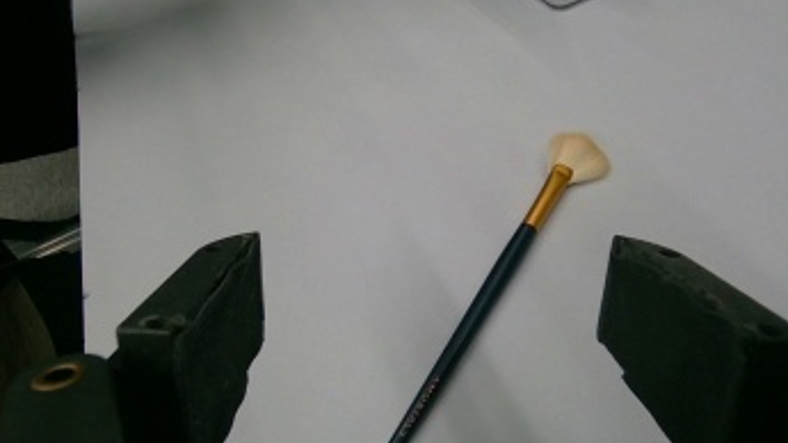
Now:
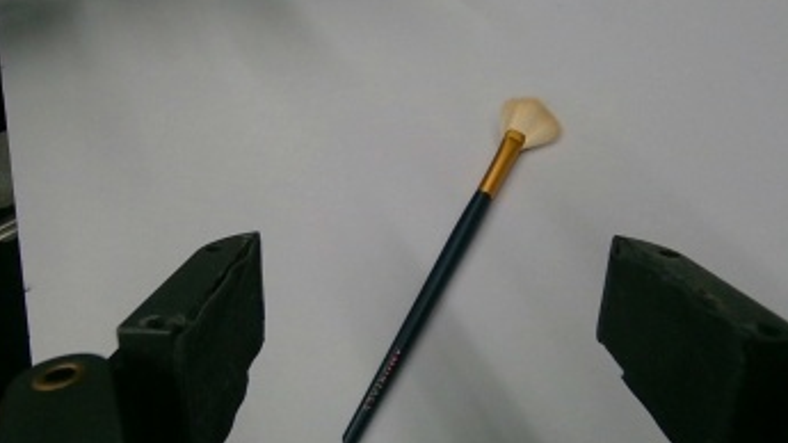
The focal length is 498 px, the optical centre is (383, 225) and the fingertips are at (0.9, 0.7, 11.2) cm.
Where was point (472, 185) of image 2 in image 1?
[519, 218]
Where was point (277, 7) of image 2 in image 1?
[337, 39]
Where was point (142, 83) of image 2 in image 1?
[205, 106]
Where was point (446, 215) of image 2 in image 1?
[489, 247]
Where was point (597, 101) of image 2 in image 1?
[647, 138]
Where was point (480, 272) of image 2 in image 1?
[523, 305]
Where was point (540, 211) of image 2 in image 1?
[586, 246]
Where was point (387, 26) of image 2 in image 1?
[439, 60]
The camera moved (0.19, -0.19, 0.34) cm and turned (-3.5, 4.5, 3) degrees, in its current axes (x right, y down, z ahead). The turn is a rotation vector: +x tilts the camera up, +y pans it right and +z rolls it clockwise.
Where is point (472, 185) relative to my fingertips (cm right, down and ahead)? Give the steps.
Match in image 1: (519, 218)
Lens distortion: small
Corrected for the turn = (519, 218) rotated by (3.5, -4.5, -3) degrees = (477, 182)
Disparity in x = 477 - 472 = 5 px, too small to triangulate
Depth ≈ 20.8 cm
Right of the camera = (x - centre x) × depth / focal length = (472 - 383) × 20.8 / 498 = 3.7 cm
Down from the camera = (y - centre y) × depth / focal length = (185 - 225) × 20.8 / 498 = -1.7 cm
Offset = (right, down, depth) - fingertips = (3.7, -1.7, 20.8) - (0.9, 0.7, 11.2) = (2.8, -2.4, 9.6) cm
Would closing now pinch that exact spot? no
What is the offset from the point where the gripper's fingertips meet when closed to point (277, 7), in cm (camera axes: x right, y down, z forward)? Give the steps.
Match in image 1: (337, 39)
Lens distortion: small
Corrected for the turn = (337, 39) rotated by (3.5, -4.5, -3) degrees = (285, 5)
Disparity in x = 285 - 277 = 8 px, too small to triangulate
Depth ≈ 31.1 cm
Right of the camera = (x - centre x) × depth / focal length = (277 - 383) × 31.1 / 498 = -6.6 cm
Down from the camera = (y - centre y) × depth / focal length = (7 - 225) × 31.1 / 498 = -13.6 cm
Offset = (right, down, depth) - fingertips = (-6.6, -13.6, 31.1) - (0.9, 0.7, 11.2) = (-7.5, -14.3, 19.9) cm
Would closing now pinch that exact spot? no
